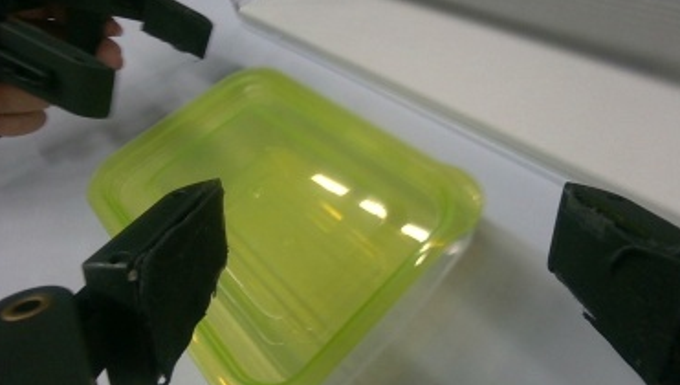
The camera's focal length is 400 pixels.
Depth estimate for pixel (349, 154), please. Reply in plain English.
Measured from the camera, pixel (349, 154) is 233 millimetres away.
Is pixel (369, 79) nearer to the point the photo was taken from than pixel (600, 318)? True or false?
False
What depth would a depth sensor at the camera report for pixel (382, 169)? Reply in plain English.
Looking through the camera, pixel (382, 169) is about 223 millimetres away.
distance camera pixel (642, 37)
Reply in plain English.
In this image, the depth of pixel (642, 37) is roughly 225 millimetres.
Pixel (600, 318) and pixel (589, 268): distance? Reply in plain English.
From pixel (600, 318) to pixel (589, 268) it is 9 millimetres.
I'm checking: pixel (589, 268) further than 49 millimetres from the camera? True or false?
True
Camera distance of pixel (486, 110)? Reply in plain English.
Measured from the camera, pixel (486, 110) is 216 millimetres away.
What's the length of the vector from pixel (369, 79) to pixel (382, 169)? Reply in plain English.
The segment joining pixel (369, 79) and pixel (382, 169) has a length of 74 millimetres.
